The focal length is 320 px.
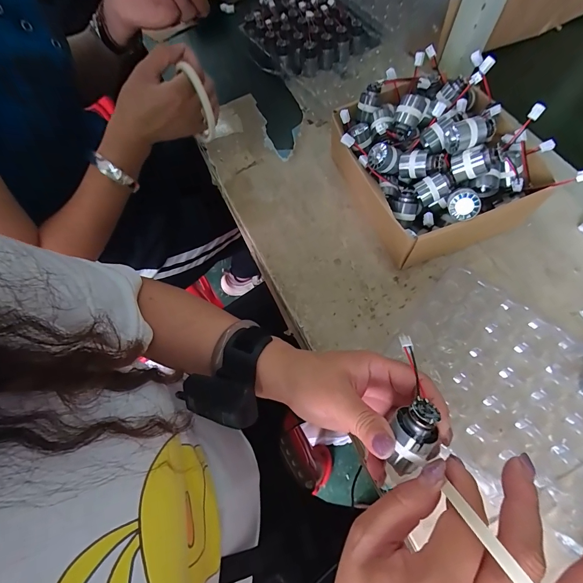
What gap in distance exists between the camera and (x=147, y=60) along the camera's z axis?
1.194 ft

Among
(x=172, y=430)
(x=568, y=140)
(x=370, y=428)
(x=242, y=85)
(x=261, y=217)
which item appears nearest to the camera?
(x=370, y=428)

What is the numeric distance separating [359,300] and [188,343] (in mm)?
197

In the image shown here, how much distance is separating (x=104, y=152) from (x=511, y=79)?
0.752 m

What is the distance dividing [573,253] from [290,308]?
0.352 metres

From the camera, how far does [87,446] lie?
184mm

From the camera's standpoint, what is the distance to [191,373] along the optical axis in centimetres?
29.8

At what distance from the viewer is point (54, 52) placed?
39.4cm

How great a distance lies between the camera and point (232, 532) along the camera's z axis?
32.6 centimetres

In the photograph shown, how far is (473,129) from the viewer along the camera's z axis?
1.048 ft

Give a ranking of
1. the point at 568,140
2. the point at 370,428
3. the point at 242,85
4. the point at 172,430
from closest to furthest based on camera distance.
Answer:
the point at 370,428 < the point at 172,430 < the point at 242,85 < the point at 568,140

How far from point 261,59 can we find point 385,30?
0.710ft

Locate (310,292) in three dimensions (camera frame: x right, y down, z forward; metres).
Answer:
(0.022, 0.001, 0.389)

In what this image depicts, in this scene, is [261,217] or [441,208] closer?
[441,208]

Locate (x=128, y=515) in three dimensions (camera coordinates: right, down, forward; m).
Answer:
(-0.098, 0.134, 0.194)

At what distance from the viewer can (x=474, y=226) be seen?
345 millimetres

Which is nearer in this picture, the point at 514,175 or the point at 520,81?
the point at 514,175

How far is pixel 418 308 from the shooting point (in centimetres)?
37.2

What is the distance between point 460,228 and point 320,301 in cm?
17.1

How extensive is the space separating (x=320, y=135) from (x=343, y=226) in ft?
0.535

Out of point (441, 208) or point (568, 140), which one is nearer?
point (441, 208)

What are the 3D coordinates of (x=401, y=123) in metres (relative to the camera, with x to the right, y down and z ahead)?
(0.127, -0.194, 0.372)

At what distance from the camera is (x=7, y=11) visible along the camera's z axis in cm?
35.5
